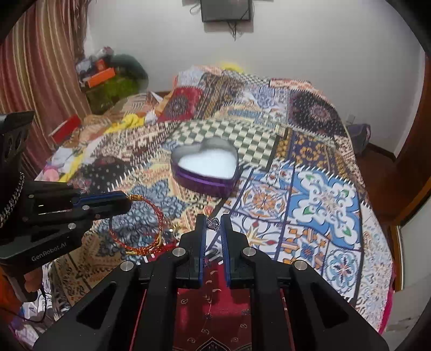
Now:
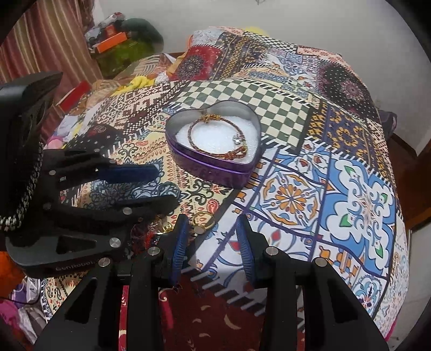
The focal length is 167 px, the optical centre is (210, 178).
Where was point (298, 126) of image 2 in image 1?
[267, 151]
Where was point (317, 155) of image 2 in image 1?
[283, 170]
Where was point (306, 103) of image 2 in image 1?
[273, 133]
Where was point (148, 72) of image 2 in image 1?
[136, 110]
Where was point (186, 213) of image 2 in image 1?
[190, 216]
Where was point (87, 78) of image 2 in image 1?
[77, 112]
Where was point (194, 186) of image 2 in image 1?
[193, 198]
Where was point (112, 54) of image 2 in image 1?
[101, 89]
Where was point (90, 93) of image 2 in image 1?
[82, 127]
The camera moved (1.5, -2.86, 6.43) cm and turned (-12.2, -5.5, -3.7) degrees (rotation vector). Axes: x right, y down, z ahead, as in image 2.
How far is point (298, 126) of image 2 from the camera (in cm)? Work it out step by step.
In image 1: (267, 151)
Lens distortion: too large to triangulate
Depth by eye ≈ 19.8 cm
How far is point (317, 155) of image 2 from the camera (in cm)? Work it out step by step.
In image 1: (283, 170)
Lens distortion: too large to triangulate
Depth by eye ≈ 17.2 cm
